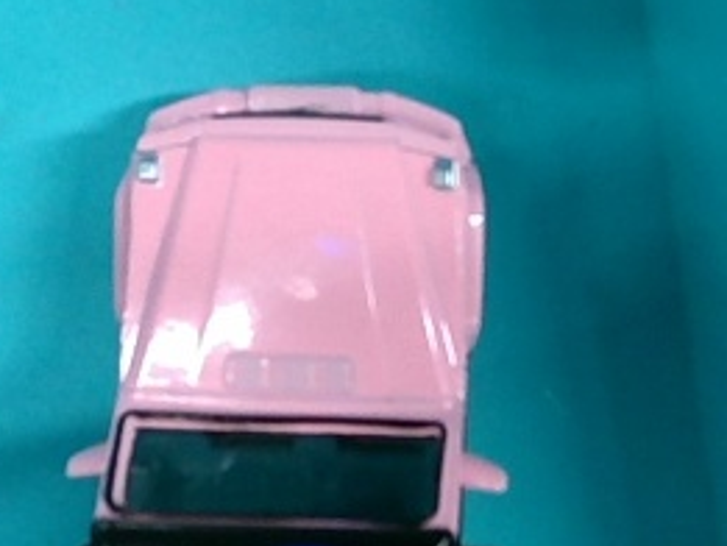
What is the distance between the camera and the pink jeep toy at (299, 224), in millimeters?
142 millimeters
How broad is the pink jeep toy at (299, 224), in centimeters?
4.8 centimeters
